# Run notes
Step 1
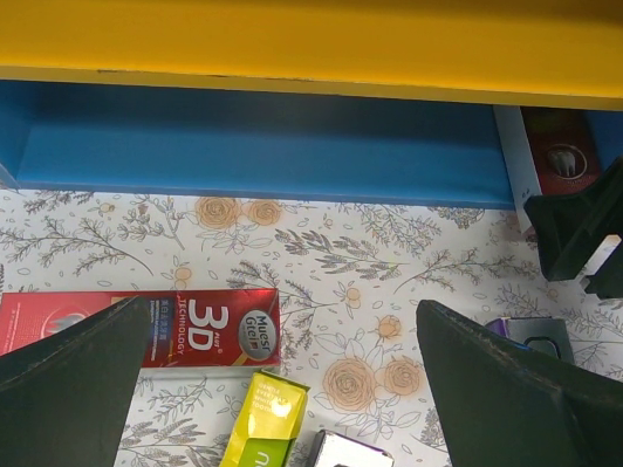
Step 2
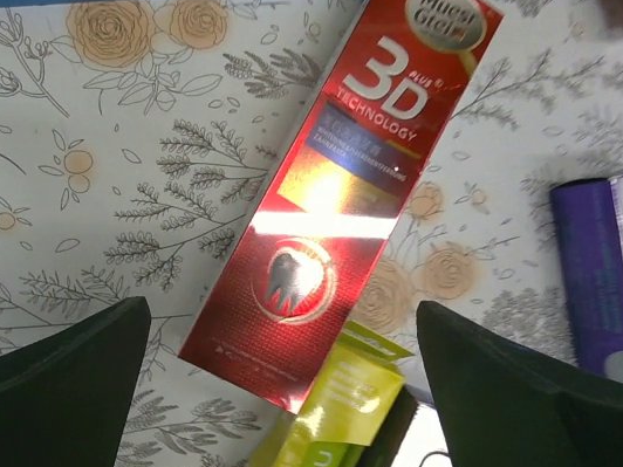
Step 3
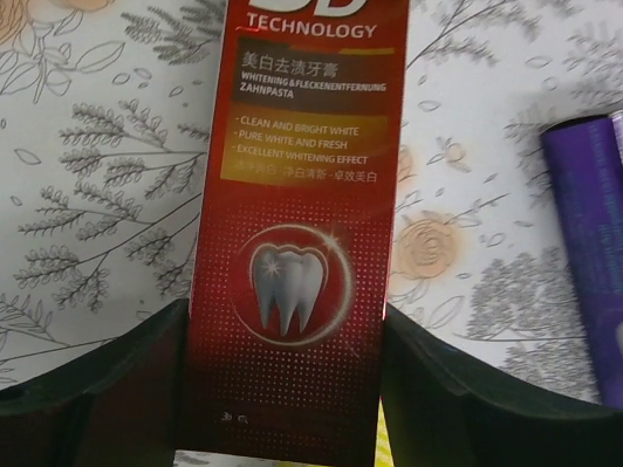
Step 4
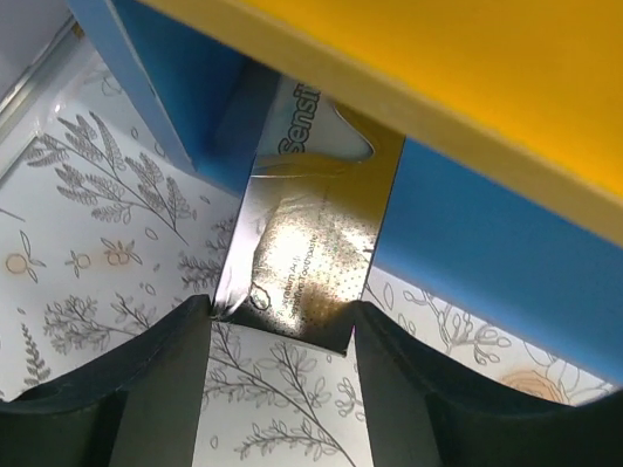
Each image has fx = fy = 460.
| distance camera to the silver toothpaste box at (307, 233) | 5.5 inches |
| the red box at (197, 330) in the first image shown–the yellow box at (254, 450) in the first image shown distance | 3.4 inches |
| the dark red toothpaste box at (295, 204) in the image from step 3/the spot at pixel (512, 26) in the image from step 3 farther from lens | the spot at pixel (512, 26) in the image from step 3 |
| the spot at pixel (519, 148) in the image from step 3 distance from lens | 8.4 inches |
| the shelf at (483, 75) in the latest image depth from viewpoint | 2.5 inches |
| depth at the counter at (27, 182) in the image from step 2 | 8.0 inches |
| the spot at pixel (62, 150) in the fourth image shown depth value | 7.6 inches |
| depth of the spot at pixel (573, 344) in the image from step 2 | 10.0 inches |
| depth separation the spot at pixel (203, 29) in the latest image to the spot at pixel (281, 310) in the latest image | 2.6 inches |
